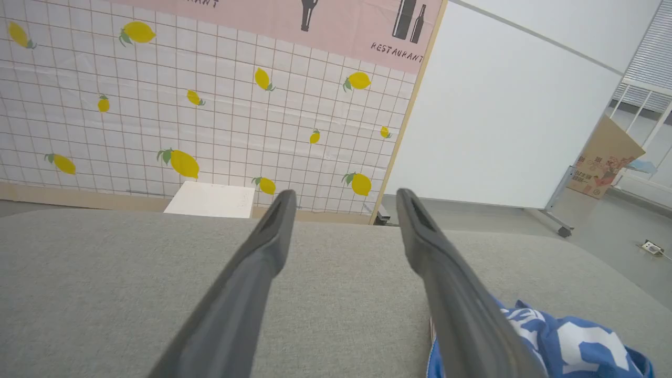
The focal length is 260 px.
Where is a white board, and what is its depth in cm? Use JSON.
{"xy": [514, 95], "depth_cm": 100.0}
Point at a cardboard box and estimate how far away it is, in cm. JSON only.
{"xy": [612, 150], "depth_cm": 181.5}
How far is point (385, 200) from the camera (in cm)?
112.0
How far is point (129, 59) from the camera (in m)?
0.597
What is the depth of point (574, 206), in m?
1.658
